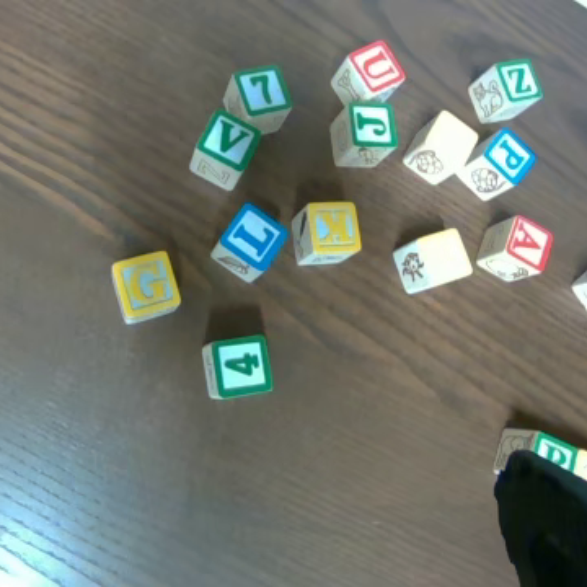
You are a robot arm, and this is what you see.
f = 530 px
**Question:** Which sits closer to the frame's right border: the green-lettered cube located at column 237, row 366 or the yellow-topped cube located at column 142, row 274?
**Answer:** the green-lettered cube

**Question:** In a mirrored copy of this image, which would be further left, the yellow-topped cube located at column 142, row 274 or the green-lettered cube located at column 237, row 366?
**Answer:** the green-lettered cube

